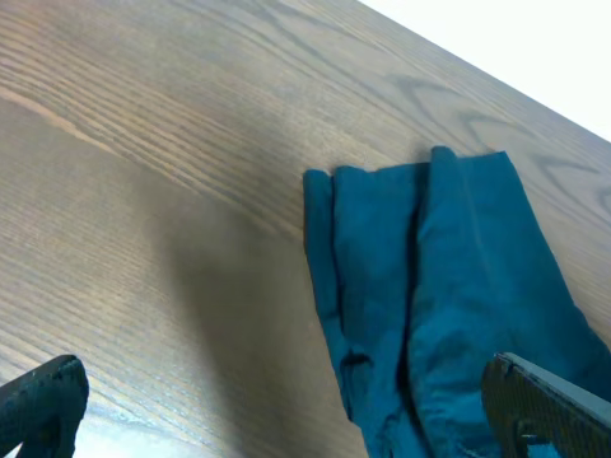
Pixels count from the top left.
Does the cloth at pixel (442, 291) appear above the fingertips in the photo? Yes.
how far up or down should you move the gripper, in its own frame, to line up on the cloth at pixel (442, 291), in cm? Down by 15.0 cm.
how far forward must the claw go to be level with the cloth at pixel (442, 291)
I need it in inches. 9.8 in.
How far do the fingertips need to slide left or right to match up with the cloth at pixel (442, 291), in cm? Right by 14.6 cm.
